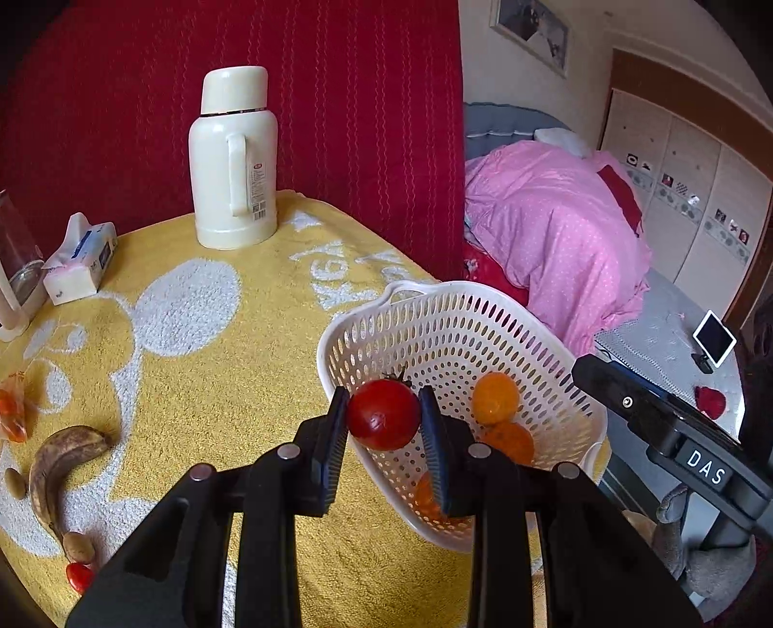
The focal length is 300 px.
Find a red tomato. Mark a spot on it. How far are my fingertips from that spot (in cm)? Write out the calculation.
Where the fingertips would meet: pixel (382, 396), depth ≈ 13.1 cm
Red tomato: pixel (382, 413), depth ≈ 10.5 cm
Ahead = object depth − fingertip depth = 10.5 − 13.1 = -2.6 cm
Right of the fingertips ≈ 0.0 cm
Down from the fingertips ≈ 0.0 cm
Straight-line distance = √(ahead² + right² + down²) = √((-2.6)² + 0.0² + 0.0²) = 2.6 cm
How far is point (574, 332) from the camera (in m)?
0.85
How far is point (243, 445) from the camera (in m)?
0.18
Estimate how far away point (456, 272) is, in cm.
121.6
